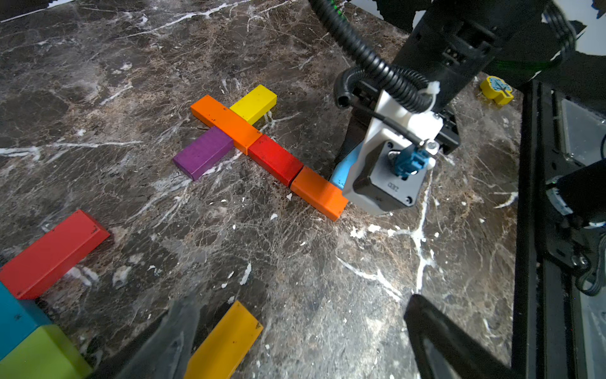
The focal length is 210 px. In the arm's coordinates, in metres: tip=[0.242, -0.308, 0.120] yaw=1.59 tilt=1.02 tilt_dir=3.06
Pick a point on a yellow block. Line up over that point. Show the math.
Yellow block: pixel (254, 104)
Spot straight below the gripper: (279, 312)
Offset right in the image ≈ -0.043 m
Offset up in the image ≈ 0.219 m
Image right, in the arm's axes = (cos(yaw), sin(yaw)) = (cos(1.59), sin(1.59)) = (-0.019, 1.000)
Image up, in the arm's axes = (-sin(yaw), cos(yaw)) = (-1.000, -0.019)
Move = offset right * image right + offset up * image up = -0.043 * (-0.019, 1.000) + 0.219 * (-1.000, -0.019) = (-0.218, -0.047) m
New position = tip + move = (0.242, -0.308) + (-0.218, -0.047) = (0.024, -0.355) m
Length of the move = sqrt((-0.218)^2 + (-0.047)^2) = 0.223 m
Lined up before moving (within 0.02 m)? 0.223 >= 0.02, so no
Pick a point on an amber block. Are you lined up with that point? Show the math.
Amber block: pixel (226, 340)
Spot straight below the gripper: (279, 312)
Offset right in the image ≈ -0.040 m
Offset up in the image ≈ -0.017 m
Image right, in the arm's axes = (cos(yaw), sin(yaw)) = (cos(1.59), sin(1.59)) = (-0.019, 1.000)
Image up, in the arm's axes = (-sin(yaw), cos(yaw)) = (-1.000, -0.019)
Move = offset right * image right + offset up * image up = -0.040 * (-0.019, 1.000) + (-0.017) * (-1.000, -0.019) = (0.018, -0.040) m
New position = tip + move = (0.242, -0.308) + (0.018, -0.040) = (0.260, -0.348) m
Length of the move = sqrt(0.018^2 + (-0.040)^2) = 0.044 m
Lined up (within 0.02 m)? 0.044 >= 0.02, so no
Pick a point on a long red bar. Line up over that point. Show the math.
Long red bar: pixel (52, 252)
Spot straight below the gripper: (279, 312)
Offset right in the image ≈ -0.180 m
Offset up in the image ≈ 0.037 m
Image right, in the arm's axes = (cos(yaw), sin(yaw)) = (cos(1.59), sin(1.59)) = (-0.019, 1.000)
Image up, in the arm's axes = (-sin(yaw), cos(yaw)) = (-1.000, -0.019)
Move = offset right * image right + offset up * image up = -0.180 * (-0.019, 1.000) + 0.037 * (-1.000, -0.019) = (-0.034, -0.181) m
New position = tip + move = (0.242, -0.308) + (-0.034, -0.181) = (0.208, -0.489) m
Length of the move = sqrt((-0.034)^2 + (-0.181)^2) = 0.184 m
Lined up before moving (within 0.02 m)? 0.184 >= 0.02, so no
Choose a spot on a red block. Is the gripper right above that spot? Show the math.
Red block: pixel (276, 160)
Spot straight below the gripper: (279, 312)
Offset right in the image ≈ -0.010 m
Offset up in the image ≈ 0.140 m
Image right, in the arm's axes = (cos(yaw), sin(yaw)) = (cos(1.59), sin(1.59)) = (-0.019, 1.000)
Image up, in the arm's axes = (-sin(yaw), cos(yaw)) = (-1.000, -0.019)
Move = offset right * image right + offset up * image up = -0.010 * (-0.019, 1.000) + 0.140 * (-1.000, -0.019) = (-0.140, -0.013) m
New position = tip + move = (0.242, -0.308) + (-0.140, -0.013) = (0.102, -0.321) m
Length of the move = sqrt((-0.140)^2 + (-0.013)^2) = 0.141 m
Lined up (within 0.02 m)? 0.141 >= 0.02, so no
